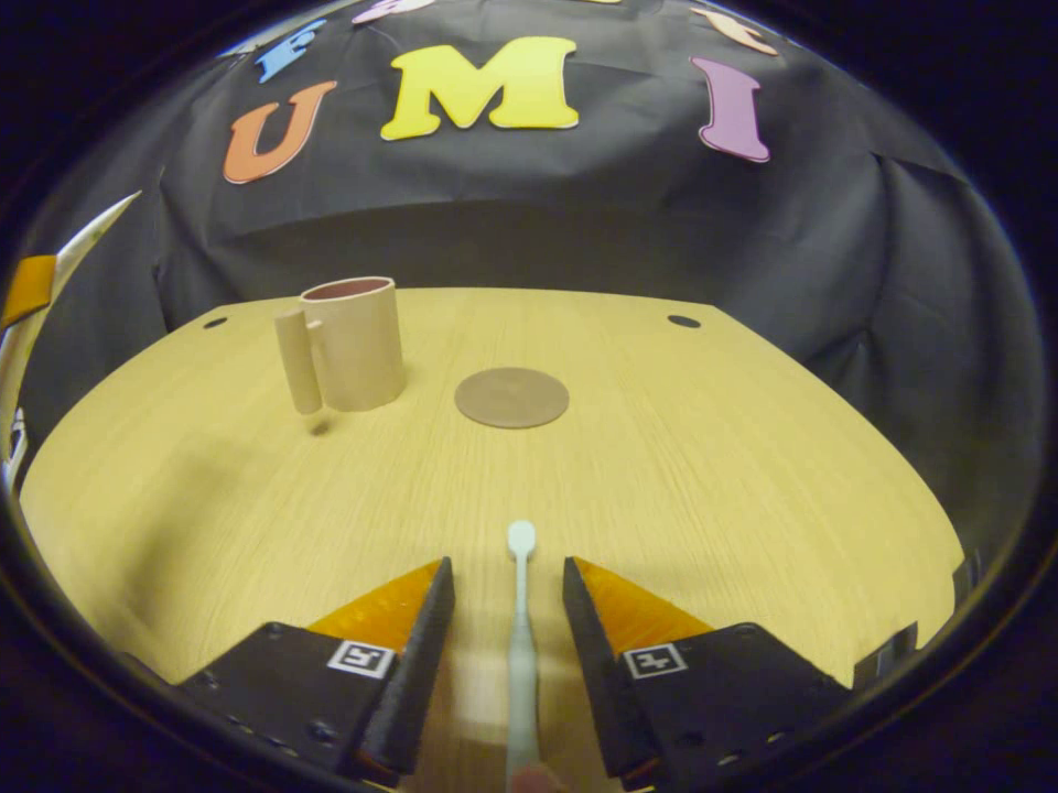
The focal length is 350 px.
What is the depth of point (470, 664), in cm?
10.6
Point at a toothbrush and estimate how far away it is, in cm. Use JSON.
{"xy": [521, 638], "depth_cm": 11.2}
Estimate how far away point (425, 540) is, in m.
0.162
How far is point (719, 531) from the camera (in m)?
0.163
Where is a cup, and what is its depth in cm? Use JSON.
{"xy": [348, 341], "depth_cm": 22.9}
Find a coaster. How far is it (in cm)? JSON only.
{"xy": [511, 398], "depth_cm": 28.2}
